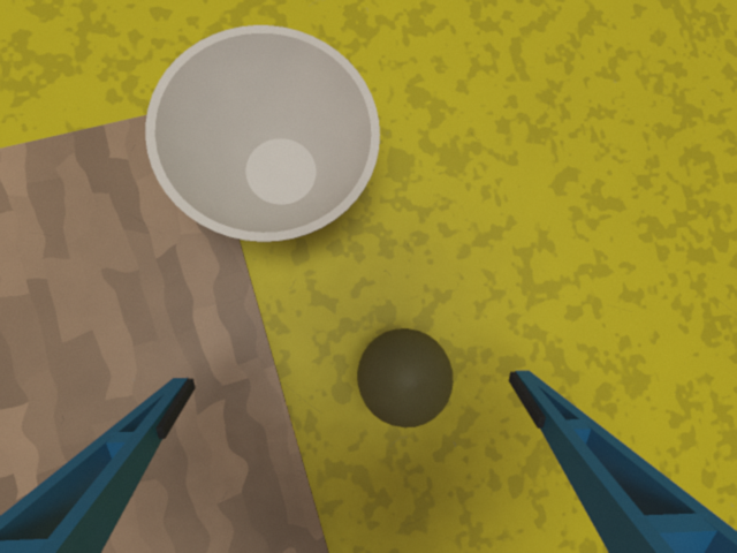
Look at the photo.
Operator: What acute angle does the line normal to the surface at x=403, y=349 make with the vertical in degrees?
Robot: 40
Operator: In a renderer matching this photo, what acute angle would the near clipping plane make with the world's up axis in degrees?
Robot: 81
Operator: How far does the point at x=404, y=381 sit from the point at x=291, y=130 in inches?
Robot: 5
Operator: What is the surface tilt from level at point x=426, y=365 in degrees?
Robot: 25
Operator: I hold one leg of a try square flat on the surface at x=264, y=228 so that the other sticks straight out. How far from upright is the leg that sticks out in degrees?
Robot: 60
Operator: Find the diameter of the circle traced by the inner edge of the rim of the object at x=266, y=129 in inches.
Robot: 3
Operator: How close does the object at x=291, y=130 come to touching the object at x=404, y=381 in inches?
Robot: 2
